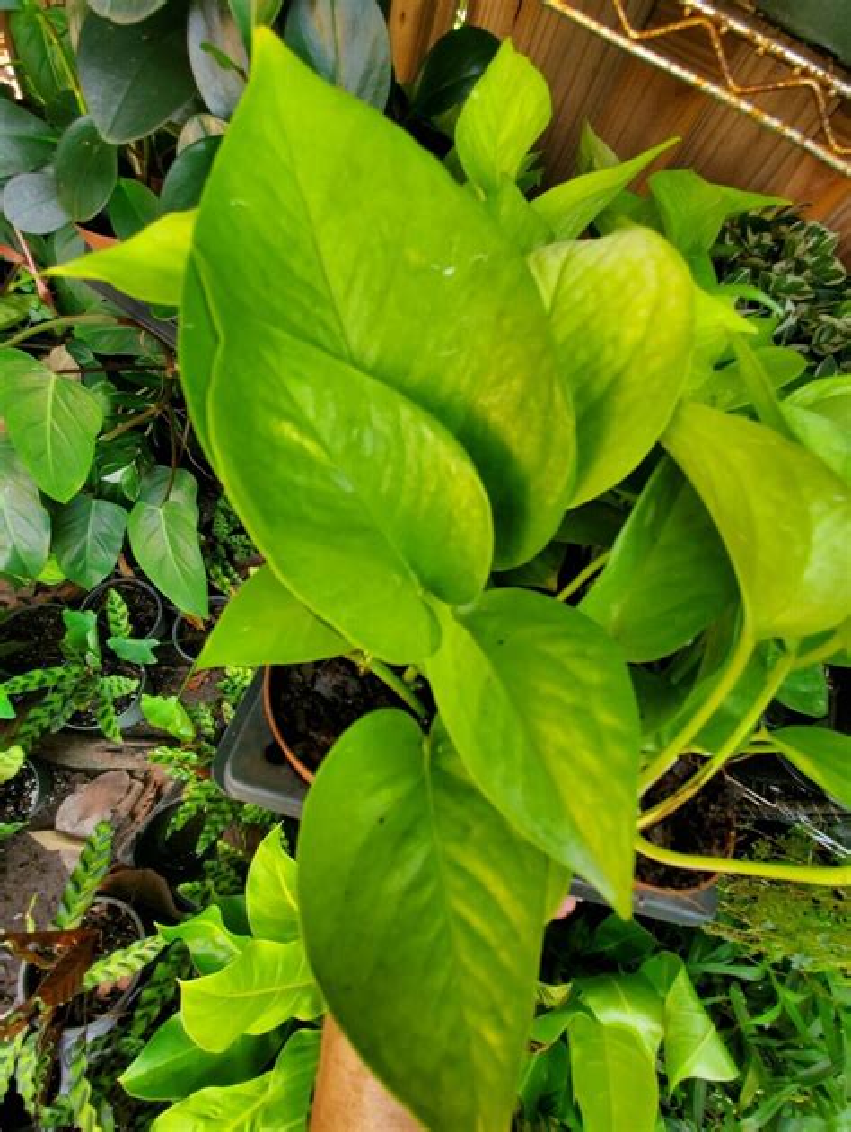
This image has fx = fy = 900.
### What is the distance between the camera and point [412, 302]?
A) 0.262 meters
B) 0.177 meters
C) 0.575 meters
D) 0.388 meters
A

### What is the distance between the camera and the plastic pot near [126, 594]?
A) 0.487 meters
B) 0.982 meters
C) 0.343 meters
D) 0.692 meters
B

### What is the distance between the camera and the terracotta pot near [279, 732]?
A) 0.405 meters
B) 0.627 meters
A

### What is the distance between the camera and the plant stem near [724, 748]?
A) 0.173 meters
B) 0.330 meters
B

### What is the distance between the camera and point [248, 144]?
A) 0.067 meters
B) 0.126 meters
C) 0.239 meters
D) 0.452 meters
C

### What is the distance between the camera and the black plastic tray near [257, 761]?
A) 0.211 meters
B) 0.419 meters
B

